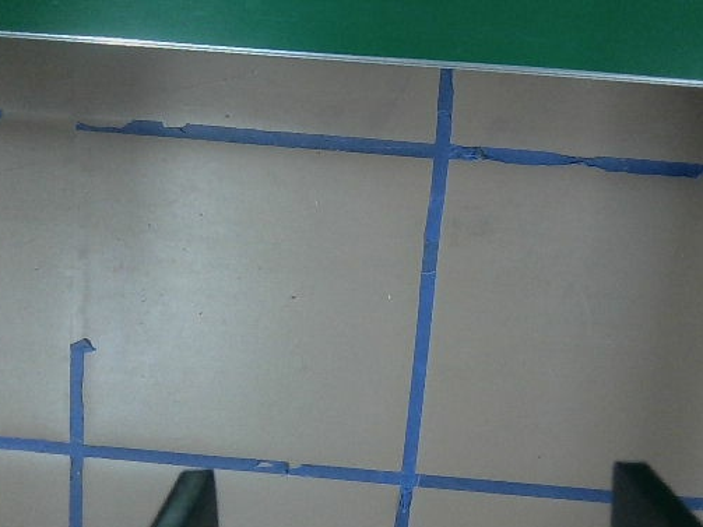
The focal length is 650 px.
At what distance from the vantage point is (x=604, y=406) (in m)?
0.464

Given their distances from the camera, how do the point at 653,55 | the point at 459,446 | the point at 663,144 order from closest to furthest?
the point at 653,55 → the point at 663,144 → the point at 459,446

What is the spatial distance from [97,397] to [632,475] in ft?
1.395

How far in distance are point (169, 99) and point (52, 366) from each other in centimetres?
21.2

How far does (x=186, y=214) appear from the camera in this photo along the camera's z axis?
0.452 metres

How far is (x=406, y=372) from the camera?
18.32 inches

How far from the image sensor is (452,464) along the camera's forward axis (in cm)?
47.7

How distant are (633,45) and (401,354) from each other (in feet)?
0.813

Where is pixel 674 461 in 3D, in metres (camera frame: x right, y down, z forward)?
(0.235, 0.145, 0.469)

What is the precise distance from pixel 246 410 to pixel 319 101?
8.94 inches

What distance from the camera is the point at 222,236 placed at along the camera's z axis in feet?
1.487

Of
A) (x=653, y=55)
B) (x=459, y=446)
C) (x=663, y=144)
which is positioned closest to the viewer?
(x=653, y=55)

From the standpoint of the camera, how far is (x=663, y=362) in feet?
1.496

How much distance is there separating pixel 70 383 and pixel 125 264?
9.9 centimetres

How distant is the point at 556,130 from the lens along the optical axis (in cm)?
43.0

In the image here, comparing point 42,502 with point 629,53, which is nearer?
point 629,53

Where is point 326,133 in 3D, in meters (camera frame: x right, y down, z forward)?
(-0.017, -0.088, 0.437)

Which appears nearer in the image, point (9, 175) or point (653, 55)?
point (653, 55)

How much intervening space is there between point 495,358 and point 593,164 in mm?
151

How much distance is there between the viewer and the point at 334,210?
0.446 m

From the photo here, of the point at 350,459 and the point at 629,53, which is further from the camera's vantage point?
the point at 350,459

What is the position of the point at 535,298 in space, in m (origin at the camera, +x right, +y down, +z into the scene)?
(0.129, 0.024, 0.452)

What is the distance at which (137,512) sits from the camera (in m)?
0.495
